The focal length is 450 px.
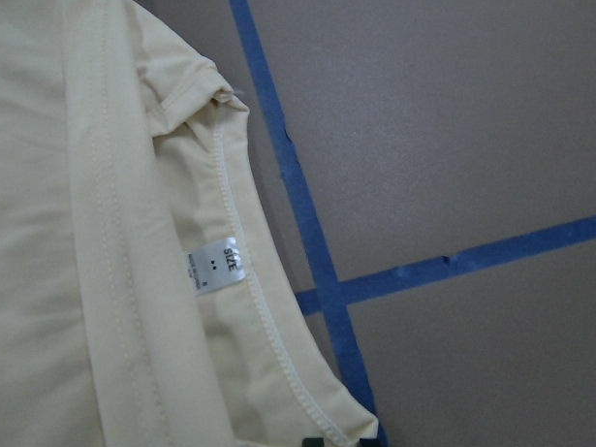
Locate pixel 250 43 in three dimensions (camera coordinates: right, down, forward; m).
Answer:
(-0.025, -0.097, 0.240)

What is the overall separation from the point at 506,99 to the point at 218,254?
161 millimetres

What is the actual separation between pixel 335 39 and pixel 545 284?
15.9 cm

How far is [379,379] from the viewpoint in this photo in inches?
6.67

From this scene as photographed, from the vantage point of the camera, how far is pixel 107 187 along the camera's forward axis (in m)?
0.193

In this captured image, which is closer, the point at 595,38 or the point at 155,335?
the point at 155,335

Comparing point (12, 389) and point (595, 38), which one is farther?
point (595, 38)

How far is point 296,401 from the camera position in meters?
0.163

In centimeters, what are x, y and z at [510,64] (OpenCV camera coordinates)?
(11.1, -8.3, 23.2)

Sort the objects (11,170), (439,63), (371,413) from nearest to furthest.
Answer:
(371,413), (11,170), (439,63)

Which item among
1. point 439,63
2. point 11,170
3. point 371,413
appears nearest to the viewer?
point 371,413

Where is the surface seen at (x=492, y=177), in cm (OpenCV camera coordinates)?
(9.0, -2.1, 20.5)

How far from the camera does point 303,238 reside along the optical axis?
194 millimetres

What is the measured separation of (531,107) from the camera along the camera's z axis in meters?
0.221

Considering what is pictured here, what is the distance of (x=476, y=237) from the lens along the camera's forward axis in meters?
0.193

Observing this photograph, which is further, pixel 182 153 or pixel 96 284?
pixel 182 153

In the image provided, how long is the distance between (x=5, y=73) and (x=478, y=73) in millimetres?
245

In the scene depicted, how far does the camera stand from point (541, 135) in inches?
8.44

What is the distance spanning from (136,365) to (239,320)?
0.133 ft

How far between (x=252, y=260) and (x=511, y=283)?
0.107 meters

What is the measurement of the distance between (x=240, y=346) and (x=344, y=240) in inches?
2.41

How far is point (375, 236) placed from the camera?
194 millimetres

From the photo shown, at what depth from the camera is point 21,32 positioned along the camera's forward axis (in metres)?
0.244
